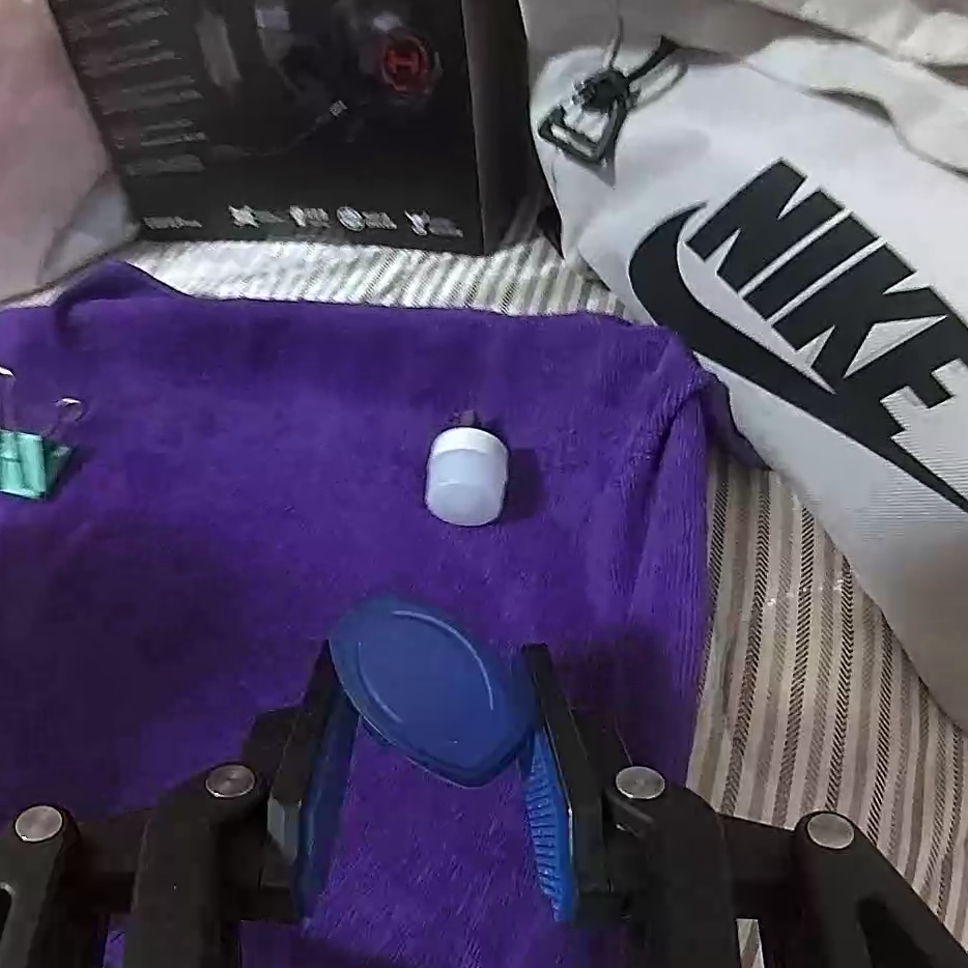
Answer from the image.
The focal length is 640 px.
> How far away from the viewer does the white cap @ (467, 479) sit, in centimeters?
Somewhere near 18.2cm.
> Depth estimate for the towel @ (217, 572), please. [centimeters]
Roughly 19.7cm.
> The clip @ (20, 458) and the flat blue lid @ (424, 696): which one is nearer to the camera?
The flat blue lid is closest.
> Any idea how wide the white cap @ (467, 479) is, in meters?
Looks like 0.024m.
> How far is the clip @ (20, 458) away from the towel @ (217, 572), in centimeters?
About 11.0cm.
